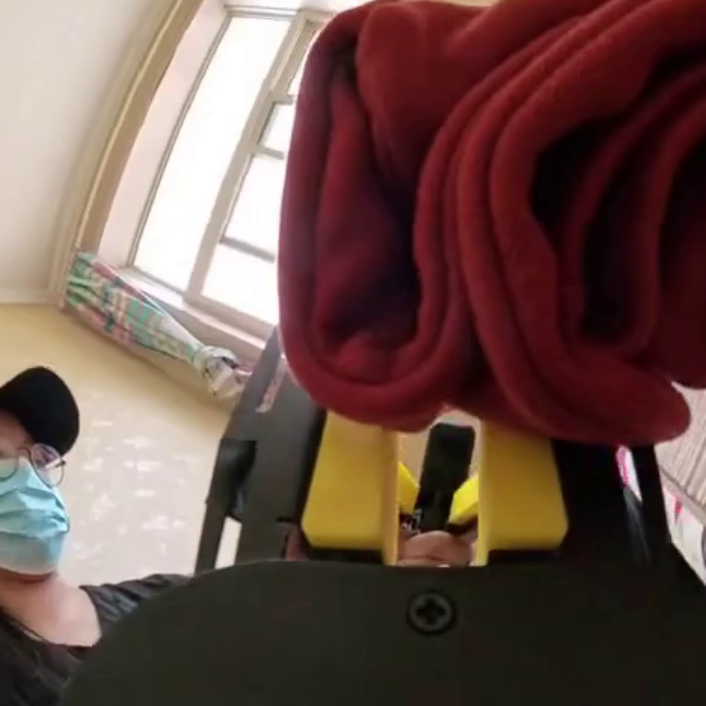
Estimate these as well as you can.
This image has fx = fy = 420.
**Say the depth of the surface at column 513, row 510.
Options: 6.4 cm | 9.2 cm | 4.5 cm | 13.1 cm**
6.4 cm

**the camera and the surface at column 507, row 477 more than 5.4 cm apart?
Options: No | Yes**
Yes

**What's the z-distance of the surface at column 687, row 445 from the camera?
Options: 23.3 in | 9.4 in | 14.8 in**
14.8 in

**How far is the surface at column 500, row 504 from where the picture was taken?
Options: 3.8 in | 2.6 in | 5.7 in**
2.6 in

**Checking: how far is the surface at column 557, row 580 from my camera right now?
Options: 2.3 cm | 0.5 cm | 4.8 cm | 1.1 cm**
4.8 cm

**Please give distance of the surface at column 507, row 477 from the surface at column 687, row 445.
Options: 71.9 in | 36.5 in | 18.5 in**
18.5 in

